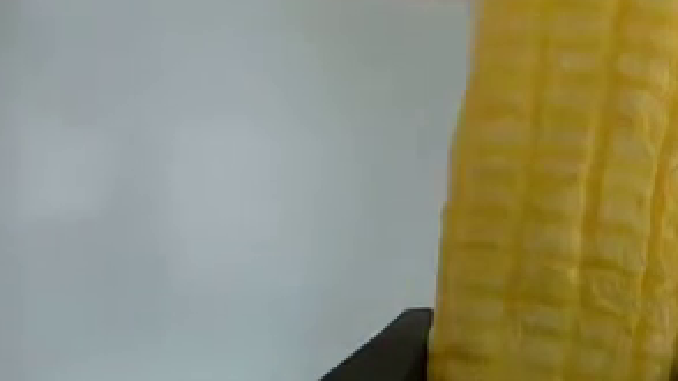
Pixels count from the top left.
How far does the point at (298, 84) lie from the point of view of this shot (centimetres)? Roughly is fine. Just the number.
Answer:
21
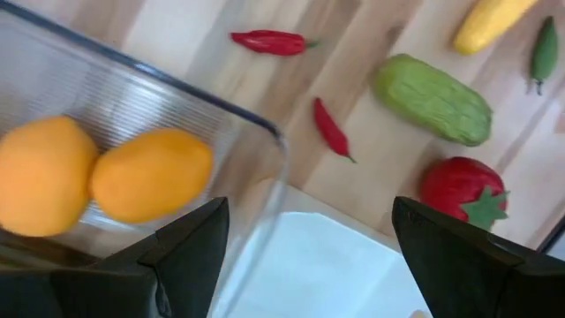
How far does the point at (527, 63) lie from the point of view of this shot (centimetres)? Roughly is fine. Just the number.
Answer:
27
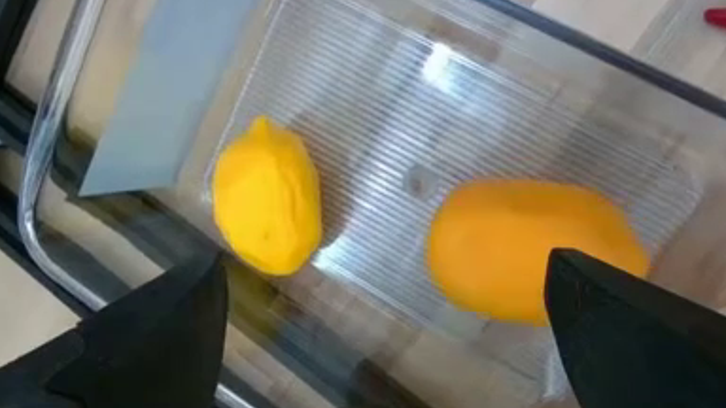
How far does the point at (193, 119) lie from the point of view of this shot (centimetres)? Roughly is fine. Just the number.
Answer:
29
